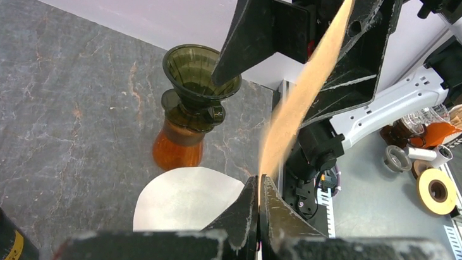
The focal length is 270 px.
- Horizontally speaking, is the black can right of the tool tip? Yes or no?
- No.
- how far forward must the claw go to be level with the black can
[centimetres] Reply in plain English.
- About 1.2 cm along the axis.
